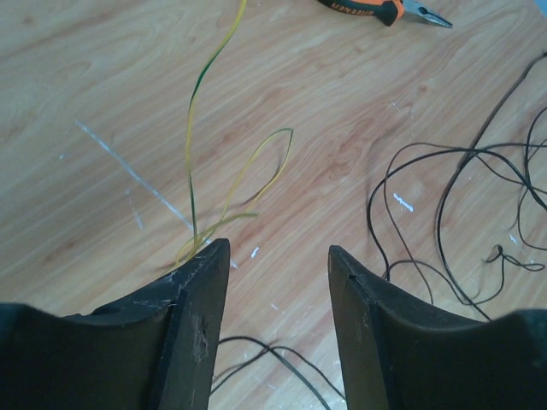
Between the spot at [482, 112] and the spot at [137, 81], the nearer to the camera turns out to be the spot at [137, 81].
The spot at [72, 213] has a depth from the camera of 241 mm.
A straight line from the spot at [482, 112] to the spot at [72, 213] would be 429 mm long.
The distance between the camera and the spot at [494, 361] comes out to 39 mm.
The spot at [116, 294] sits 240 mm from the camera.
The camera sees the spot at [375, 342] at a depth of 74 mm.
The spot at [249, 319] sits 264 mm from the camera.
